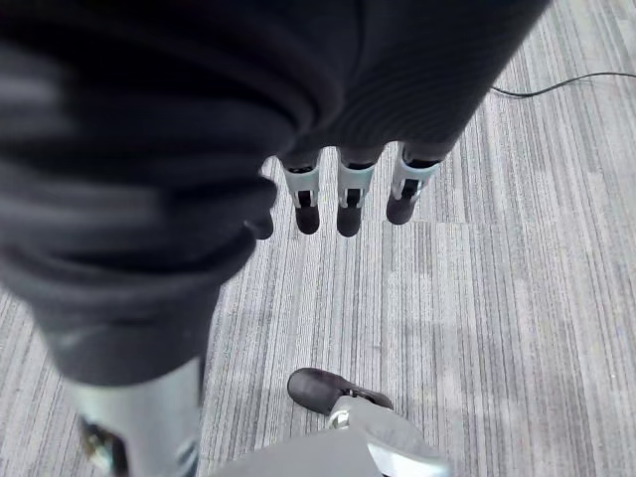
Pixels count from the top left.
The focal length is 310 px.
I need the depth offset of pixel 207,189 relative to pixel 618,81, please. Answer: -0.718 m
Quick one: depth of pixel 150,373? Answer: 0.065 m
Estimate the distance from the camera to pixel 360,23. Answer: 0.064 m
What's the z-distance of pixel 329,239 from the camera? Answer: 0.680 m
